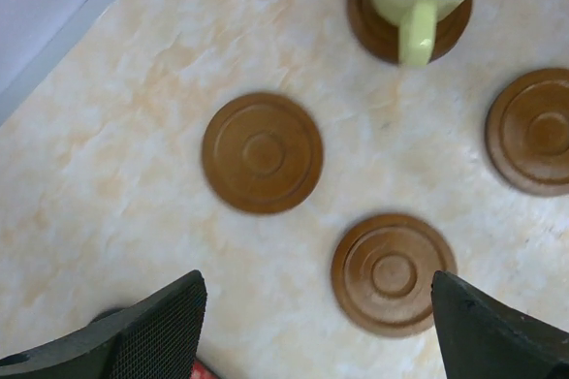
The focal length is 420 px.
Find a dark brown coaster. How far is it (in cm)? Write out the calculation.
Position in the image: (552, 128)
Endpoints: (553, 69), (553, 195)
Size in the image = 195 − 69 = 126 px
Actual size ≈ 10.7 cm
Depth = focal length × actual size ÷ size in the image = 420 × 10.7 ÷ 126 = 35.7 cm
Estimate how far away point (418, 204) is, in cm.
37.2
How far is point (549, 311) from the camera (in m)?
0.37
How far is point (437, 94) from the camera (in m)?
0.37
